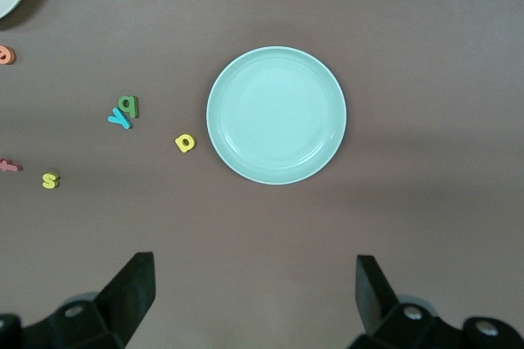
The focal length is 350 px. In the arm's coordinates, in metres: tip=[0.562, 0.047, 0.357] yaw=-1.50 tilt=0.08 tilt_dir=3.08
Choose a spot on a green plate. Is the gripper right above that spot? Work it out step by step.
Green plate: pixel (276, 115)
Going straight down, the gripper lands at: (273, 130)
Error right in the image: about 0.005 m
Error up in the image: about 0.023 m
Image right, in the arm's axes = (cos(yaw), sin(yaw)) = (cos(-1.50), sin(-1.50)) = (0.071, -0.997)
Image up, in the arm's axes = (-sin(yaw), cos(yaw)) = (0.997, 0.071)
Move = error right * image right + error up * image up = 0.005 * (0.071, -0.997) + 0.023 * (0.997, 0.071) = (0.023, -0.003) m
New position = tip + move = (0.562, 0.047) + (0.023, -0.003) = (0.585, 0.044) m
Length of the move = sqrt(0.023^2 + (-0.003)^2) = 0.023 m
Lined up (within 0.02 m)? 0.023 >= 0.02, so no
